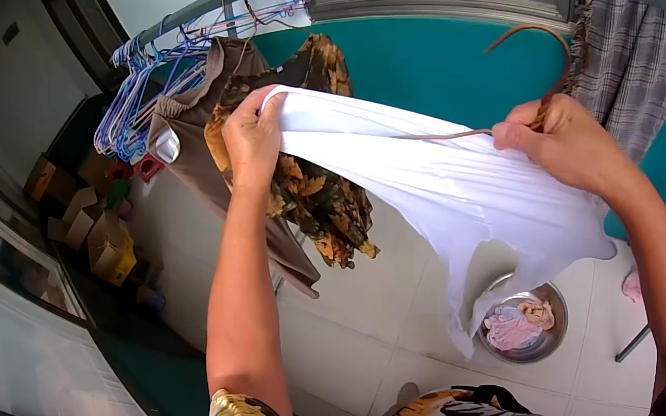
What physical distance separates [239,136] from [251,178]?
0.152 ft

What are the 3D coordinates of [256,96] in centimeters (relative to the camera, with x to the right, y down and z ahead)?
(-8.5, -11.8, 31.5)

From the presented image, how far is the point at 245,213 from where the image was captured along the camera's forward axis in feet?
1.00

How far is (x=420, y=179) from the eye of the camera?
1.003 ft

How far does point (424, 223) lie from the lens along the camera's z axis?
1.282 ft

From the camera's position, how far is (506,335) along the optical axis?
3.621 ft

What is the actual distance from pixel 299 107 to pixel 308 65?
33.7 cm

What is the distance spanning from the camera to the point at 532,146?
0.19 metres

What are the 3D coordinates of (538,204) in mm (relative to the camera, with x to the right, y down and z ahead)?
(205, -9, 273)

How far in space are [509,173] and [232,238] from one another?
0.28 m

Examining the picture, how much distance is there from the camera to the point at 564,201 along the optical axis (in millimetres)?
254

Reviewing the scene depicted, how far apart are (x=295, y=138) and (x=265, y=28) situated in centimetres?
103.9

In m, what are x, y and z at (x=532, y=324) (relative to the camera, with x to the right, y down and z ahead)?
(0.851, 0.500, 1.103)

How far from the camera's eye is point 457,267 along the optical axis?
0.45 metres

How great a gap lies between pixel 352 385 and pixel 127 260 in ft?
5.47

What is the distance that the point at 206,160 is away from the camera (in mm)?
604

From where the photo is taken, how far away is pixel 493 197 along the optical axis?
290 millimetres
